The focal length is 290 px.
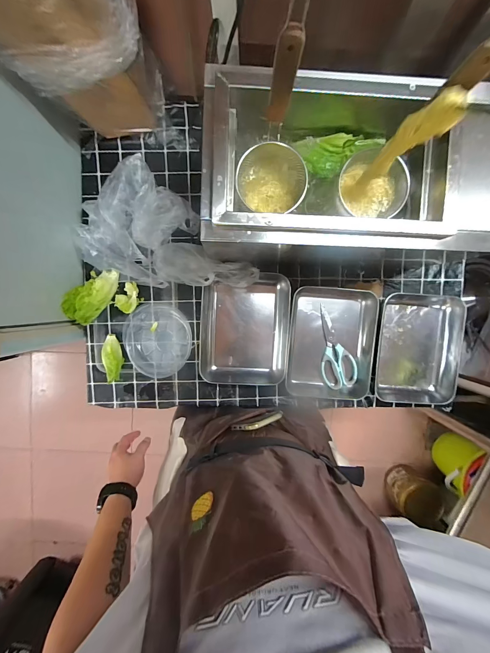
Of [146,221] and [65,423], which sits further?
[65,423]

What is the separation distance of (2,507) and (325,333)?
1.753 meters

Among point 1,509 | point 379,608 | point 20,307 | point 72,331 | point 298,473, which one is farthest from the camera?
point 1,509

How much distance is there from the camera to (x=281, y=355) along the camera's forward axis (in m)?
0.663

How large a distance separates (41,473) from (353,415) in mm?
1591

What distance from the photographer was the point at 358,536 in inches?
10.52

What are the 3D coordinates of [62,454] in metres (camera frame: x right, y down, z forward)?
(-0.956, 0.669, 1.504)

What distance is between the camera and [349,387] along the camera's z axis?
69.1 cm

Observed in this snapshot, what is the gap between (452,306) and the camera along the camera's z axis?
0.654 meters

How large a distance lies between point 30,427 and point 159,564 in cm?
147.6

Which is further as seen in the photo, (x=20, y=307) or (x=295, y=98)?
(x=20, y=307)

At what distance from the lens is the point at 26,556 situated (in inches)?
55.04

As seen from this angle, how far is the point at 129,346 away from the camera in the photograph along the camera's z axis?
654 mm

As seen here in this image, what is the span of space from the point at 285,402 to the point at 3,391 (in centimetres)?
137.3

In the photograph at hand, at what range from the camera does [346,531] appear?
0.271 meters

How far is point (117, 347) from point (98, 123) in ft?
1.523

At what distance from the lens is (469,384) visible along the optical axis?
3.562 feet

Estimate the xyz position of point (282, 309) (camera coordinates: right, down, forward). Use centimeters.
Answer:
(8.4, -3.8, 65.7)

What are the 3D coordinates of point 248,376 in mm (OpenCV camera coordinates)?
(9, 120, 687)

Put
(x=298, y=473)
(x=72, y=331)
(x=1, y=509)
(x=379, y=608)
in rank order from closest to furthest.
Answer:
(x=379, y=608)
(x=298, y=473)
(x=72, y=331)
(x=1, y=509)

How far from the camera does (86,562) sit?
1.386ft

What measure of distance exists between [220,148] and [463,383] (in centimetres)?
122.4
